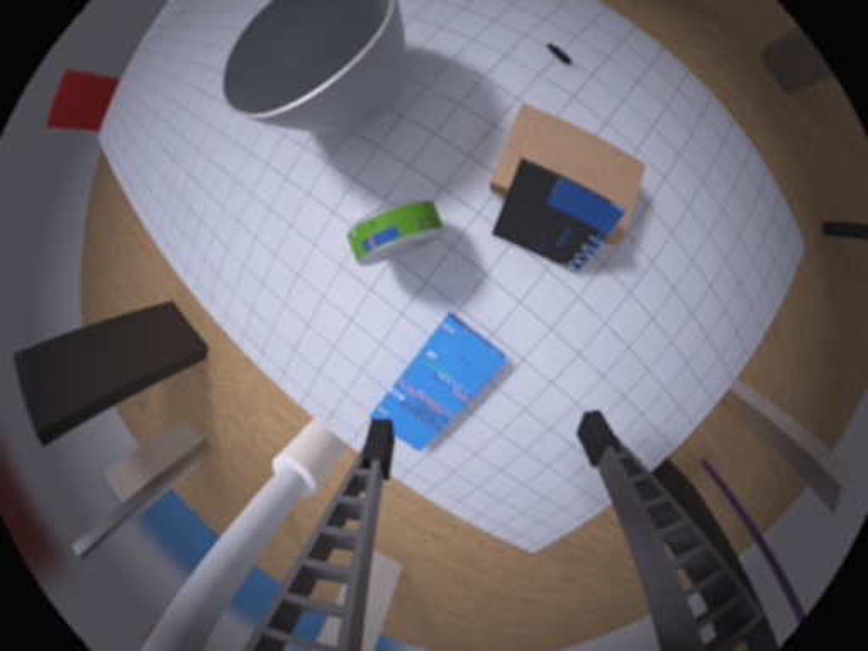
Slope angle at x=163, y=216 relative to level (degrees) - 0°
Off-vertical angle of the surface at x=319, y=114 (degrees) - 8°
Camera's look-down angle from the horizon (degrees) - 72°
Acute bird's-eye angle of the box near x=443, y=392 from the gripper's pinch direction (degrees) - 54°
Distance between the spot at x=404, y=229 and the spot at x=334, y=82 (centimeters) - 13.2 centimetres
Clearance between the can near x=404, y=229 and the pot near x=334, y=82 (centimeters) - 10.3 centimetres
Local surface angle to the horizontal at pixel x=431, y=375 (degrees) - 0°
